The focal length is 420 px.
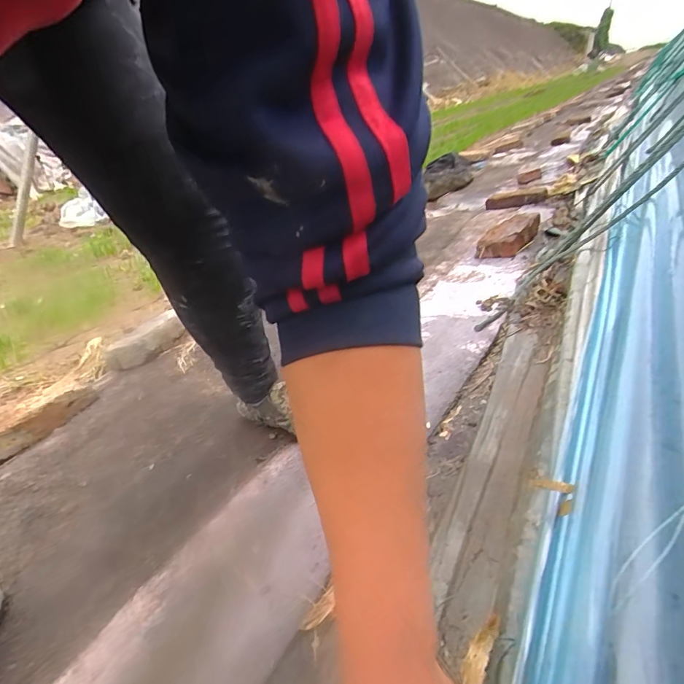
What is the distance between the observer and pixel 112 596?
486mm

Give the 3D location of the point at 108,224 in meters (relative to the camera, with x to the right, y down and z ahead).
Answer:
(-1.361, -0.686, 2.467)

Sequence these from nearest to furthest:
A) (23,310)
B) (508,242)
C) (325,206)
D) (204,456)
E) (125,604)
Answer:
(325,206), (125,604), (204,456), (508,242), (23,310)

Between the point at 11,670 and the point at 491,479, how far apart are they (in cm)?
55.6

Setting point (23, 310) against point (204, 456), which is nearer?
point (204, 456)

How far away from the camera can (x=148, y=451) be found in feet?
2.314

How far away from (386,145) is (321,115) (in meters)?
0.028

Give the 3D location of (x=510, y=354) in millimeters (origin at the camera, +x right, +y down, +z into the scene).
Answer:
(297, 21, 747)

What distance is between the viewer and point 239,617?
1.430 feet

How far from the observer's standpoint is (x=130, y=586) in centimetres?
49.1

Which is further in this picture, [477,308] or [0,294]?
[0,294]

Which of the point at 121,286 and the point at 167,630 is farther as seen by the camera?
the point at 121,286

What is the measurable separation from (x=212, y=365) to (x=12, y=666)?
0.561 meters

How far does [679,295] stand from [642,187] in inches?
20.67

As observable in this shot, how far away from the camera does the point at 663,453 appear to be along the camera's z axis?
28.4cm

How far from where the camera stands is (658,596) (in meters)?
0.209

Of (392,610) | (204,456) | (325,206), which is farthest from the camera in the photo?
(204,456)

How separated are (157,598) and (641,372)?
53.1 centimetres

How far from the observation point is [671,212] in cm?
60.6

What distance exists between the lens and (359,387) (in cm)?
22.5

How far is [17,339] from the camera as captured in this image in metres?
1.423

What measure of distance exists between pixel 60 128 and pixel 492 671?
1.984 feet

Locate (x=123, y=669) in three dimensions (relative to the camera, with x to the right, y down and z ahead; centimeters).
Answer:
(-20.7, 30.9, 40.1)
